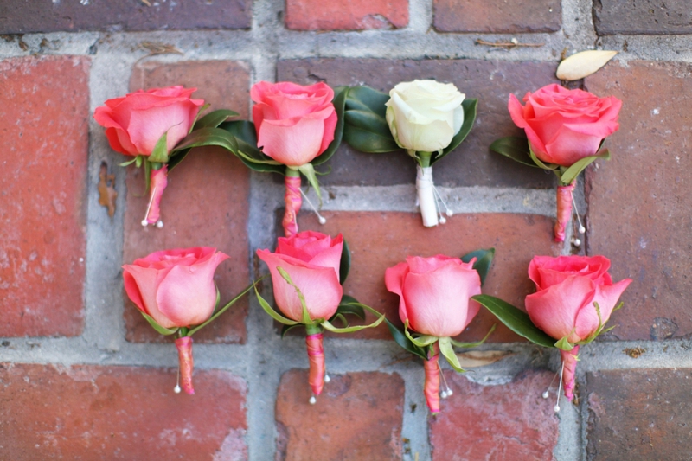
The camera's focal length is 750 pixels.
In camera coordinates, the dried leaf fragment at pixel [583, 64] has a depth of 50 cm.
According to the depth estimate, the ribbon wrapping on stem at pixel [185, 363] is 48 cm from the camera.
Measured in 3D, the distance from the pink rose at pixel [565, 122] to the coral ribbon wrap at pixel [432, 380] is 18 cm.
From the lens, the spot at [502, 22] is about 51 cm away.
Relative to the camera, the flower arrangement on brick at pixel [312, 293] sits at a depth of 46 cm.
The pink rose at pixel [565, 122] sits 47 cm from the camera.
